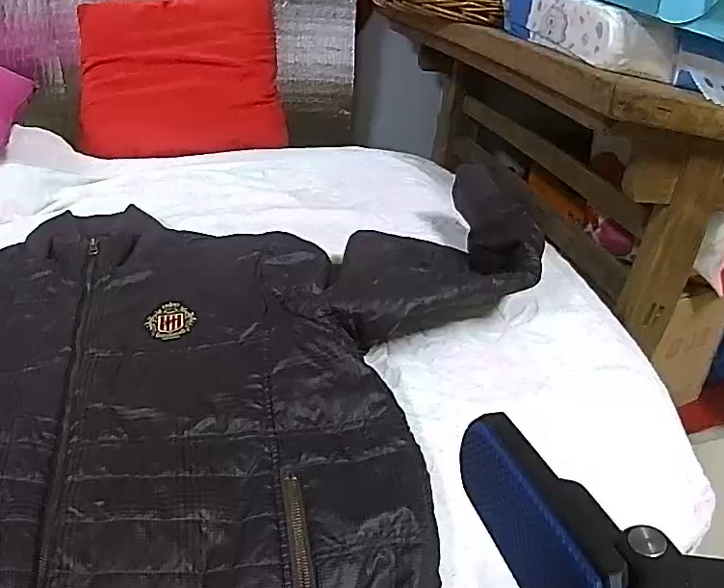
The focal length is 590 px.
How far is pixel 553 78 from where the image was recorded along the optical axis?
0.665 metres

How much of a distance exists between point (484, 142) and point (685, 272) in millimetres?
664

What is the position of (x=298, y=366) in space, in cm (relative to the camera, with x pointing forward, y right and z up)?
(49.1, -5.1, -6.0)

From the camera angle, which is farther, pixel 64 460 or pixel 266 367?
pixel 266 367

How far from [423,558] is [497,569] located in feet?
0.211

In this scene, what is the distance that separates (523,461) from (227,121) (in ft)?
3.388

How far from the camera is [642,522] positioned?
17.73 inches

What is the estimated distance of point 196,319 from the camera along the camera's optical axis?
539mm

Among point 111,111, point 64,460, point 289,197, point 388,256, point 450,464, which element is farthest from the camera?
point 111,111

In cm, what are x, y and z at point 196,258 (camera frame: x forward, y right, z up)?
(63.2, -18.0, 3.8)

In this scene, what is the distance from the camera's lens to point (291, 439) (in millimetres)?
442

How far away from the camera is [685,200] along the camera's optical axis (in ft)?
2.334

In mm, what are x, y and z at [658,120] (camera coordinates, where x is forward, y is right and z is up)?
(586, 342, 177)

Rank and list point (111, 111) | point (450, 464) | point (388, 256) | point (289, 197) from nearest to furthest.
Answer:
1. point (450, 464)
2. point (388, 256)
3. point (289, 197)
4. point (111, 111)

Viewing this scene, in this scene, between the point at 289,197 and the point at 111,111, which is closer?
the point at 289,197

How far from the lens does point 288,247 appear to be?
0.649 metres

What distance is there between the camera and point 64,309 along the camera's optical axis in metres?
0.532

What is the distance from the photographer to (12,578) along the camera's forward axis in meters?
0.298

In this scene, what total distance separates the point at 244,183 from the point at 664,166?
0.609 m

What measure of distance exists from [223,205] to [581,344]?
0.504m

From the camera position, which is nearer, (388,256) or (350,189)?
(388,256)

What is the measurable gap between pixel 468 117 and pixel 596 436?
0.995 meters

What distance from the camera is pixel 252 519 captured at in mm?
377
